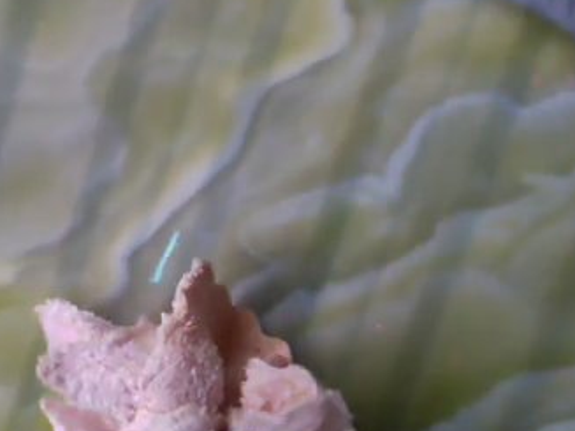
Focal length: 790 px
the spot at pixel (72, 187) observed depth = 26.0cm.
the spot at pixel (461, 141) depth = 26.4cm.
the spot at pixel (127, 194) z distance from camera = 26.1cm.
